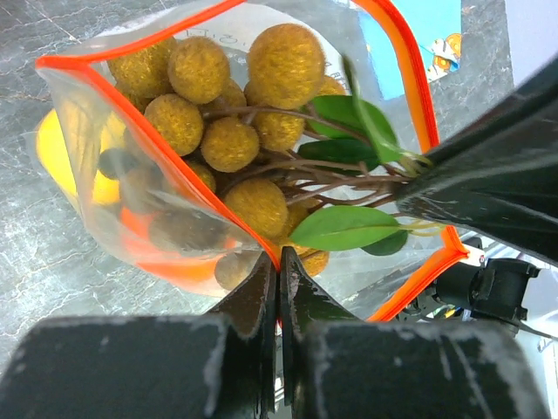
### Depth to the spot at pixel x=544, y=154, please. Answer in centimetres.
8.1 cm

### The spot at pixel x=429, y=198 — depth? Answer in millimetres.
125 mm

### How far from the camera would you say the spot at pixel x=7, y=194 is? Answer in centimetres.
26.2 cm

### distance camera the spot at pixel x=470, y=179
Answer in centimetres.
10.6 cm

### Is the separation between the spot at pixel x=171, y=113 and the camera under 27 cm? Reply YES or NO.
YES

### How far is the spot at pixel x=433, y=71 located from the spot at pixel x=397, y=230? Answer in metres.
0.417 m

